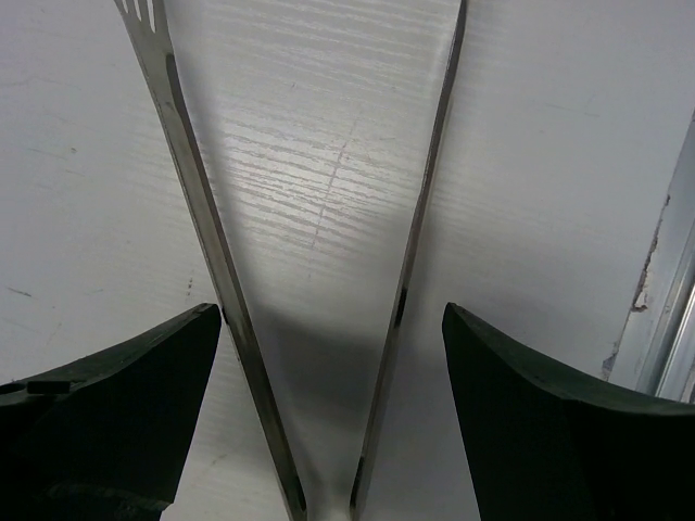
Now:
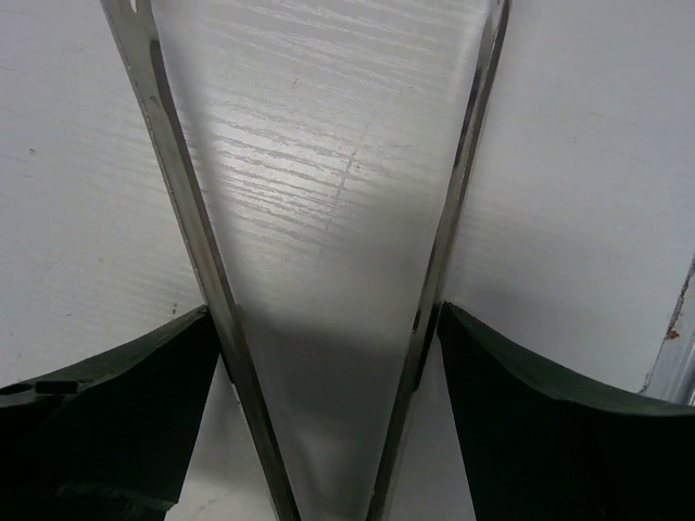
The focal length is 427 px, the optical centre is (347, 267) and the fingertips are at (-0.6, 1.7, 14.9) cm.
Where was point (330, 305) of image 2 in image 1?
[325, 280]
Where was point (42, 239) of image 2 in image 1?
[80, 224]
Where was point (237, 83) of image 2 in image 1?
[243, 88]
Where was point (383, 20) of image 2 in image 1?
[368, 30]
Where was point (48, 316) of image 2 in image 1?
[84, 291]
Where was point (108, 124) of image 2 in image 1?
[135, 125]
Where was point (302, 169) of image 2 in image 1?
[299, 161]
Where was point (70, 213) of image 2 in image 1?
[103, 202]
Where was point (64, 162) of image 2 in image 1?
[99, 158]
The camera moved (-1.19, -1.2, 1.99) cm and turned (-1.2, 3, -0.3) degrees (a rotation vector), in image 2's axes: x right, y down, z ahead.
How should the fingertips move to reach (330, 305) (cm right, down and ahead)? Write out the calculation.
Same point in image 1: (325, 280)
Lens distortion: small
Without the rotation = (325, 280) rotated by (1.2, -3, 0.3) degrees = (302, 271)
Disparity in y = 271 − 305 = -34 px
Pixels from centre = 271 − 267 = 4 px
Depth = (focal length × move down − pixels from centre × move ahead) ÷ disparity = (427 × (-1.2) − 4 × 1.99) ÷ (-34) = (-512.4 − 7.96) ÷ (-34) = -520.36 ÷ (-34) = 15.3 cm
Right of the camera = (x − centre x) × depth ÷ focal length = (330 − 347) × 15.3 ÷ 427 = -0.6 cm
Down from the camera = (y − centre y) × depth ÷ focal length = (305 − 267) × 15.3 ÷ 427 = 1.4 cm
Offset = (right, down, depth) − fingertips = (-0.6, 1.4, 15.3) − (-0.6, 1.7, 14.9) = (0.0, -0.3, 0.4) cm
Between the fingers? yes
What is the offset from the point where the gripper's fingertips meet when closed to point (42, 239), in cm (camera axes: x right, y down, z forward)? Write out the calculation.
Same point in image 1: (80, 224)
Lens distortion: small
Without the rotation = (80, 224) rotated by (1.2, -3, 0.3) degrees = (47, 212)
Disparity in y = 212 − 239 = -27 px
Pixels from centre = 212 − 267 = -55 px
Depth = (focal length × move down − pixels from centre × move ahead) ÷ disparity = (427 × (-1.2) − (-55) × 1.99) ÷ (-27) = (-512.4 − (-109.45)) ÷ (-27) = -402.95 ÷ (-27) = 14.9 cm
Right of the camera ≈ -10.8 cm
Down from the camera ≈ -1.0 cm
Offset = (right, down, depth) − fingertips = (-10.8, -1.0, 14.9) − (-0.6, 1.7, 14.9) = (-10.2, -2.7, 0.0) cm
Between the fingers? no
